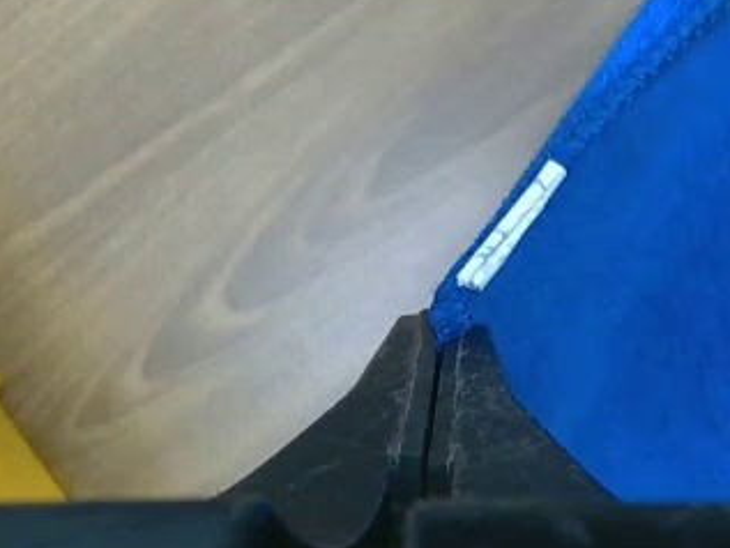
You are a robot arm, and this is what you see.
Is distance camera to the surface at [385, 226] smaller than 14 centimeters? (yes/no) no
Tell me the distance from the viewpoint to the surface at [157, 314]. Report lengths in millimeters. 293 millimeters
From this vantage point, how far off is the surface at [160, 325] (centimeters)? 29.3 centimeters
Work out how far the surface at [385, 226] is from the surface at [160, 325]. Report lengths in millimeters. 78 millimeters
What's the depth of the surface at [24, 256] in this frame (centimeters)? 30.2 centimeters
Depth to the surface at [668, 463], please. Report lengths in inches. 9.5 inches
